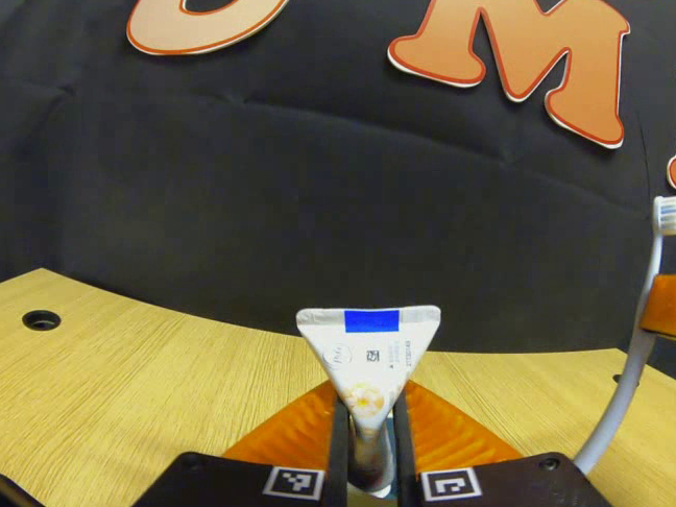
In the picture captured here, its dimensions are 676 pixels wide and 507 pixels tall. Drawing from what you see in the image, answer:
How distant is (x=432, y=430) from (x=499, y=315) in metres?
0.411

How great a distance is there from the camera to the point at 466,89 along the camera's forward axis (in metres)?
0.343

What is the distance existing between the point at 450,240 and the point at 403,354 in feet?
1.045

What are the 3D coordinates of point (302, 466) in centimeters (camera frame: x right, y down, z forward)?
(-1.2, 6.8, 7.6)

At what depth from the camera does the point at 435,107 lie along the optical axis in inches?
13.96

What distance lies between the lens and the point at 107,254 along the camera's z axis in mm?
420

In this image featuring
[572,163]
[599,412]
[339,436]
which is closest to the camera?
[339,436]

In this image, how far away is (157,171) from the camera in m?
0.384

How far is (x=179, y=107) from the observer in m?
0.359

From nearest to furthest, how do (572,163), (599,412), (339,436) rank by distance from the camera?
(339,436) < (599,412) < (572,163)

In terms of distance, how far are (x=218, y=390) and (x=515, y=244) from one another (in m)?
0.421

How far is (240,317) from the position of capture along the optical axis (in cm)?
44.7

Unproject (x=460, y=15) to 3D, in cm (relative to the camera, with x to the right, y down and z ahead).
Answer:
(14.9, -34.6, 30.1)

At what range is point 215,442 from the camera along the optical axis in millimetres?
226

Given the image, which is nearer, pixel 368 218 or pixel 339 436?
pixel 339 436

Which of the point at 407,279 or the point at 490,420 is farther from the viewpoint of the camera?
the point at 407,279

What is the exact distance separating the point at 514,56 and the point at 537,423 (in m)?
0.517

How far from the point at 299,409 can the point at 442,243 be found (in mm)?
344

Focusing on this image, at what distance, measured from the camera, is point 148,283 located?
1.420 ft

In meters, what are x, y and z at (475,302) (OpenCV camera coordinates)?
(0.192, 0.080, 0.439)

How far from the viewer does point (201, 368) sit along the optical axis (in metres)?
0.330

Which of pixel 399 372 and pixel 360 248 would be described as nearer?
pixel 399 372

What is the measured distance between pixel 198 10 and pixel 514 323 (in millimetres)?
698
